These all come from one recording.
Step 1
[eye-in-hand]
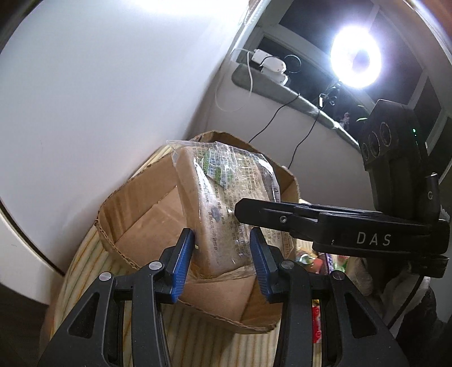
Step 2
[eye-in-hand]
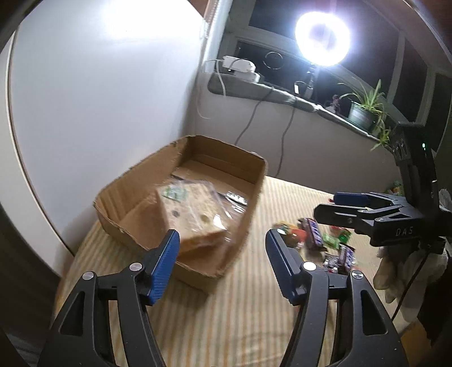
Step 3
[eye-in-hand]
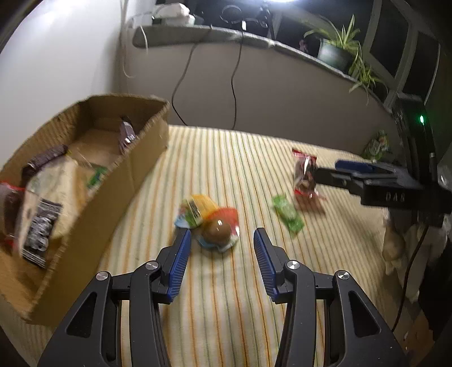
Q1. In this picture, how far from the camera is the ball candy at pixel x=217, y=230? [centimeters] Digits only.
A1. 14

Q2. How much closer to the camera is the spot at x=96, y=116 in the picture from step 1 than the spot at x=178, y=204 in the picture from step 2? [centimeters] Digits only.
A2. 11

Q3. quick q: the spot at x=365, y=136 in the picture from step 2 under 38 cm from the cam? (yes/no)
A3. No

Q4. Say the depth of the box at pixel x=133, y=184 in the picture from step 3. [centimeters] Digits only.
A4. 15

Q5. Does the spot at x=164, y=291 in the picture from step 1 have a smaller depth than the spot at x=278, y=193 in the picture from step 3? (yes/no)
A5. Yes

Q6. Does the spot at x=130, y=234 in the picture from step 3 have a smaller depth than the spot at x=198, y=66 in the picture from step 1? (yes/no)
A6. Yes

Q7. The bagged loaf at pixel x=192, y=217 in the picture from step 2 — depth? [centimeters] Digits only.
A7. 21

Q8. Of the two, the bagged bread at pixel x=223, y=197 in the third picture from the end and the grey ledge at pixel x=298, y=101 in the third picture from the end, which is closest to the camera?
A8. bagged bread

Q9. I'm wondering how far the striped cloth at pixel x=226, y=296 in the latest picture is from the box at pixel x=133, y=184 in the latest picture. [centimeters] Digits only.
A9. 13

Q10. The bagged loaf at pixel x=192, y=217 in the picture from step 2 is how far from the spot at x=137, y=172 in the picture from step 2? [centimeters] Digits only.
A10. 11

